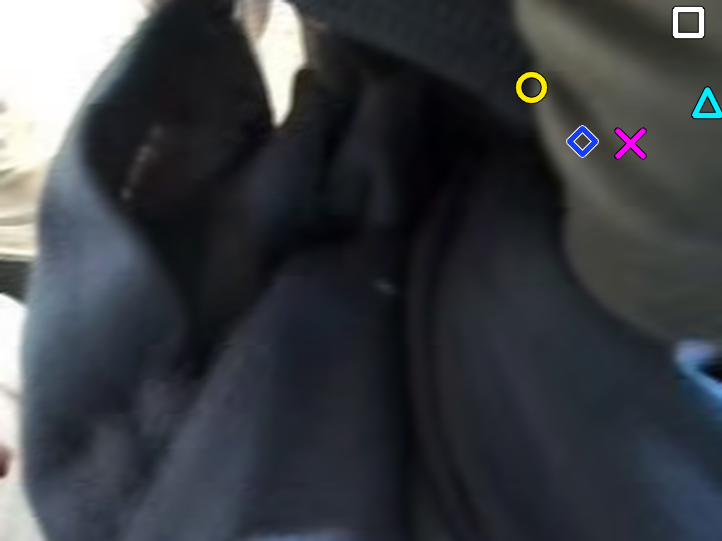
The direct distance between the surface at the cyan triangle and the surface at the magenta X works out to 7 mm.
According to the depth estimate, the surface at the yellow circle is 69 mm from the camera.
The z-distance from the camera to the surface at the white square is 52 mm.
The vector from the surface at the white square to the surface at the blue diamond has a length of 13 mm.
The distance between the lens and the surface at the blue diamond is 62 mm.
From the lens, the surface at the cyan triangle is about 54 mm away.
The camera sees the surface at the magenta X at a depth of 59 mm.
